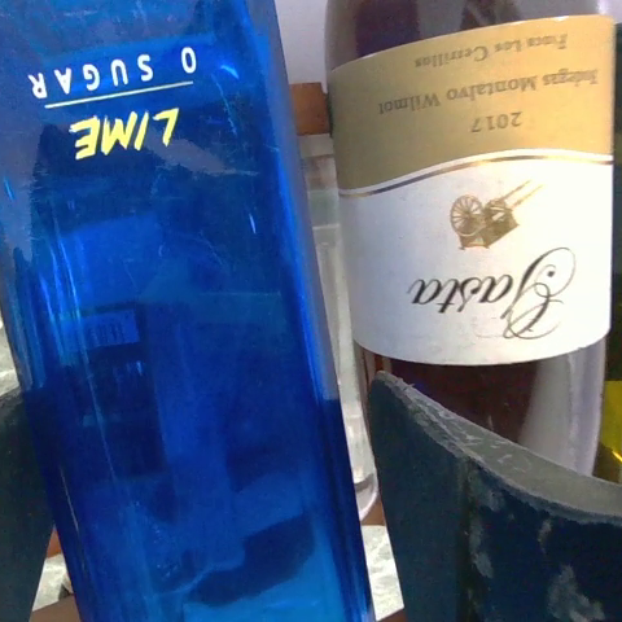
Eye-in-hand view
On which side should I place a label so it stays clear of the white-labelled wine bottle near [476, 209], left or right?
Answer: left
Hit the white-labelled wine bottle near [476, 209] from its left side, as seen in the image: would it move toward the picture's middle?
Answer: no
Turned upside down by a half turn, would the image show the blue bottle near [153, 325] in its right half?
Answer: yes
